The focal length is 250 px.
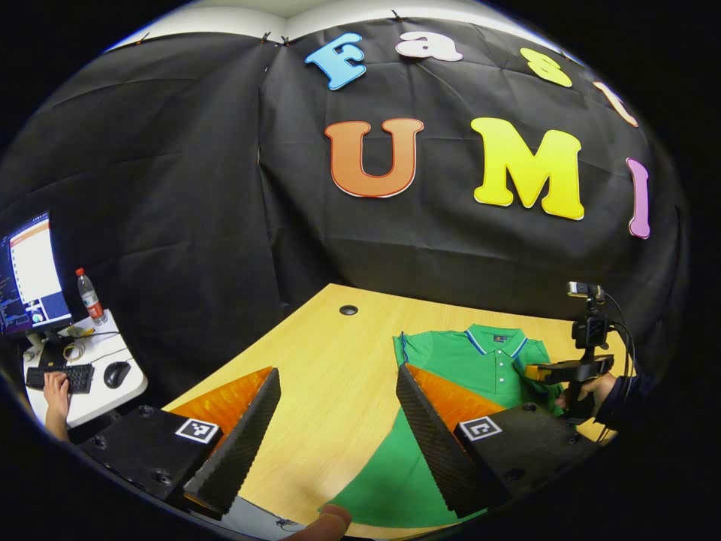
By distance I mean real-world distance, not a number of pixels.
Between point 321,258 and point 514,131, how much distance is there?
2.575ft

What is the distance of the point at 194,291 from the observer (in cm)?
62.4

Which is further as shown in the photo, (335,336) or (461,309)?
(461,309)

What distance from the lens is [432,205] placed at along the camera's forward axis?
63.7cm

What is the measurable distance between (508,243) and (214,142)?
93.3cm

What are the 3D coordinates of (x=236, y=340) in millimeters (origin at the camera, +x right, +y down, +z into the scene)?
(-457, 295, 777)

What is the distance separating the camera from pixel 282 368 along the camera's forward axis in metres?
0.426

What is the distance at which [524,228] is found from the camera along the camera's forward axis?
0.540 m

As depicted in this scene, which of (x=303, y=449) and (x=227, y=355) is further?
(x=227, y=355)

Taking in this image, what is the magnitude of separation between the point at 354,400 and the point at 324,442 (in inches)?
4.18

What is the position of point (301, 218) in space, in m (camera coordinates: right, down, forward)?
(-0.196, -0.200, 0.772)

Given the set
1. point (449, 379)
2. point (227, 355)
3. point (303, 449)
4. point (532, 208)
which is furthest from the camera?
point (227, 355)

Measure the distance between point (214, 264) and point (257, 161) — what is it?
1.370 ft

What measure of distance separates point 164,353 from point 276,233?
0.636 m

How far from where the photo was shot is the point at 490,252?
60.7 centimetres

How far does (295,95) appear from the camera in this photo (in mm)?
608

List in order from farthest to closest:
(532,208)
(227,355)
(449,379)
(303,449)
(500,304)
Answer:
(227,355) > (500,304) > (532,208) > (449,379) > (303,449)

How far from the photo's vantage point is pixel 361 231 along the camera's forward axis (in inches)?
28.84

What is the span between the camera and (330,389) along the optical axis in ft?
1.230

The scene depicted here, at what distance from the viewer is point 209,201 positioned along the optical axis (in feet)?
1.960

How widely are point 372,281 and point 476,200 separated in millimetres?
430

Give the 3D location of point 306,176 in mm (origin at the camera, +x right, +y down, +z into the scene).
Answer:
(-169, -346, 712)

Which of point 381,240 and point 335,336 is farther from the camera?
point 381,240
